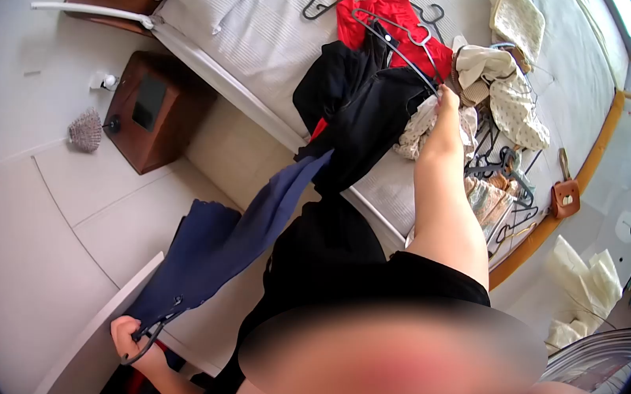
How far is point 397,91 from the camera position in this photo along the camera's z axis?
64.3 centimetres

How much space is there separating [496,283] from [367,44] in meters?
1.293

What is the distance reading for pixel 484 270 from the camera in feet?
0.671

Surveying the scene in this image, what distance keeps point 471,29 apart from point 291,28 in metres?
0.639

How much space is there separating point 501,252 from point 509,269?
195 millimetres

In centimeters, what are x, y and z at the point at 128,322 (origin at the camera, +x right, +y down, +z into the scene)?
(-27.1, 18.8, 23.7)

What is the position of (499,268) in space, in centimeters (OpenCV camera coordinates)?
(94.5, 37.3, 92.9)

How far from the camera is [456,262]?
19.7 cm

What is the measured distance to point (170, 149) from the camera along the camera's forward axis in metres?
1.167

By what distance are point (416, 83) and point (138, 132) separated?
4.029ft

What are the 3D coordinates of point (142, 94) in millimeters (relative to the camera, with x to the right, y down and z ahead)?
(-842, -500, 875)

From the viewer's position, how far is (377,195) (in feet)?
2.822

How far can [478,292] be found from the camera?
176 mm

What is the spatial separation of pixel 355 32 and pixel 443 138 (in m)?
0.475

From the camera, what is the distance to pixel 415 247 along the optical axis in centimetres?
24.5

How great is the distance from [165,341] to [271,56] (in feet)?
3.483

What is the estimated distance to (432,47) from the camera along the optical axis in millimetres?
606

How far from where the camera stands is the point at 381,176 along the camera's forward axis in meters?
0.828
